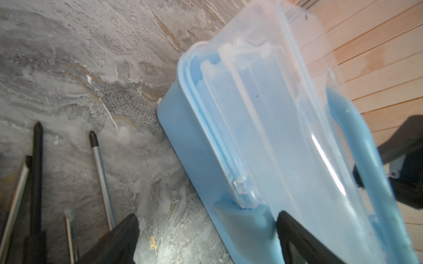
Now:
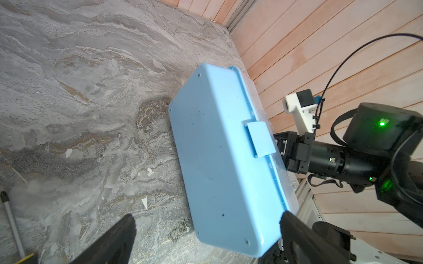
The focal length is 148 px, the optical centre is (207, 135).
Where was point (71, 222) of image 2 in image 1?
[161, 194]
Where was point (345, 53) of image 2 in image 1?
out of view
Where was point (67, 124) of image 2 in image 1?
[160, 67]
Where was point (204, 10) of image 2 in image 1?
out of view
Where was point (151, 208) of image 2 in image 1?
hidden
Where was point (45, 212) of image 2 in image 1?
[134, 173]
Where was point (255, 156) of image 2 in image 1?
moved
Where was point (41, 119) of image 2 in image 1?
[135, 52]
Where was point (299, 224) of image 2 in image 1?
on the gripper
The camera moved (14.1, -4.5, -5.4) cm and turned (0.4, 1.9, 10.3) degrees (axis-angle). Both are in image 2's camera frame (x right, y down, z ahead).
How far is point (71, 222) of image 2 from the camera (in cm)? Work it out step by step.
Same point in image 1: (161, 194)
Lens distortion: small, but non-square pixels can throw off triangulation
Estimated depth ≈ 19.6 cm
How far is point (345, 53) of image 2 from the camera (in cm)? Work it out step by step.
Same point in image 1: out of view, so can't triangulate
Estimated depth ≈ 48.2 cm
